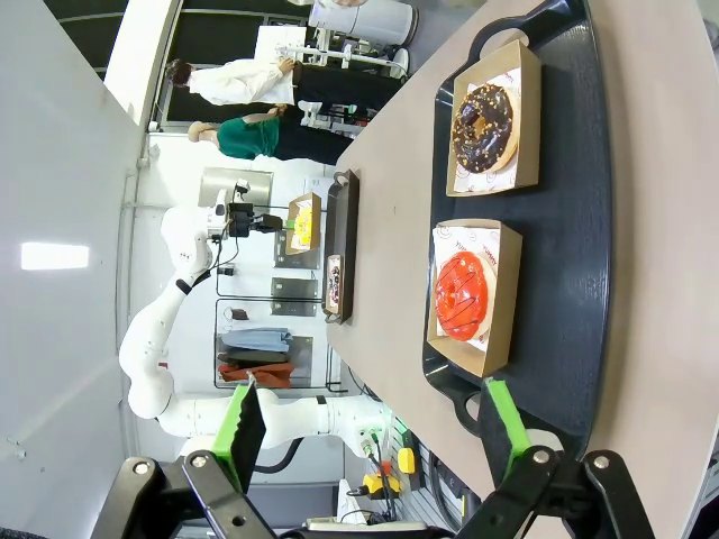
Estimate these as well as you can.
Find the depth of the surface at (x=385, y=445). Tell me briefly. The z-distance from the camera to the surface at (x=385, y=445) is 104 cm.
How far off is the surface at (x=314, y=421) from the surface at (x=403, y=319)? Tell me briefly. The surface at (x=314, y=421) lies at a distance from the surface at (x=403, y=319) of about 57 cm.
Going by depth from the camera, is the surface at (x=246, y=380) the nearer one relative to the surface at (x=272, y=80)? no
